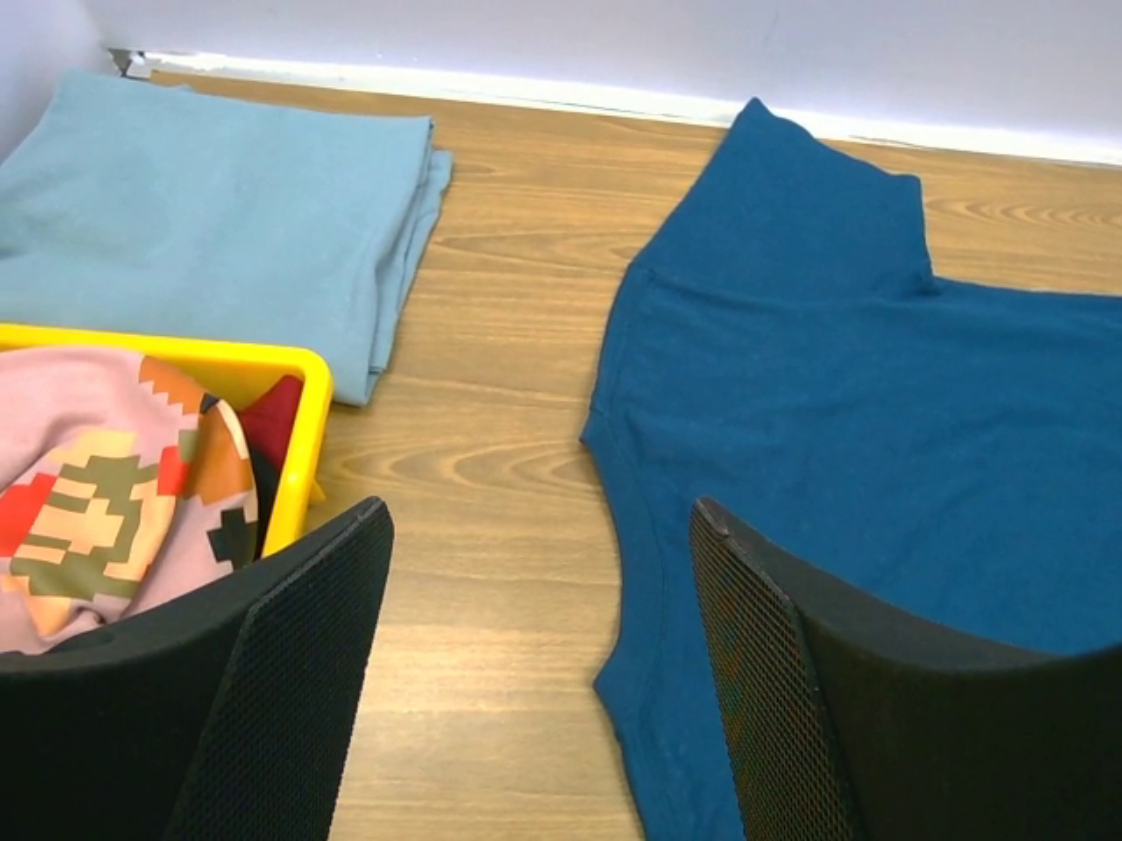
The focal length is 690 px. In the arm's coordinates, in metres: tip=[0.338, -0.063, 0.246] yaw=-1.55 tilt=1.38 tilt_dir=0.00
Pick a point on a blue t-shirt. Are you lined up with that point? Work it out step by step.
Blue t-shirt: at (908, 424)
Spot straight below the gripper: (503, 681)
Error right in the picture: about 0.253 m
Error up in the picture: about 0.158 m
Picture right, in the arm's axes = (cos(yaw), sin(yaw)) = (cos(-1.55), sin(-1.55)) = (0.021, -1.000)
Picture up, in the arm's axes = (-sin(yaw), cos(yaw)) = (1.000, 0.021)
Move = error right * picture right + error up * picture up = 0.253 * (0.021, -1.000) + 0.158 * (1.000, 0.021) = (0.163, -0.250) m
New position = tip + move = (0.338, -0.063) + (0.163, -0.250) = (0.501, -0.313) m
Length of the move = sqrt(0.163^2 + (-0.250)^2) = 0.298 m
Lined up (within 0.02 m)? 0.298 >= 0.02, so no
